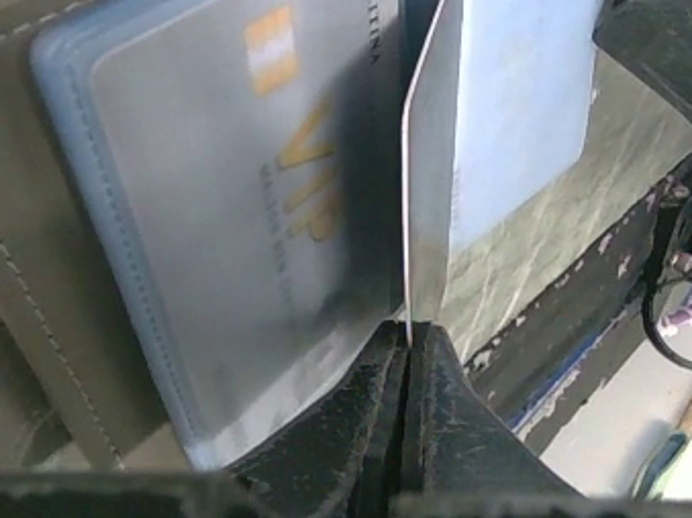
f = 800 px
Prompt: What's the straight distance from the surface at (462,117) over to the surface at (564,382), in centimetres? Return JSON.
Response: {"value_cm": 20}

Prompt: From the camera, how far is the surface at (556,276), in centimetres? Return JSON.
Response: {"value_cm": 28}

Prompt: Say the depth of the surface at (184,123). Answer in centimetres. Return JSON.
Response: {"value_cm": 11}

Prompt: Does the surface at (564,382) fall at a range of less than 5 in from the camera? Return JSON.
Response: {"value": false}

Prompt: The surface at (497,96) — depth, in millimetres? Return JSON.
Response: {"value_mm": 170}

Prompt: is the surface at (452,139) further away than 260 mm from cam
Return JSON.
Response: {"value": false}

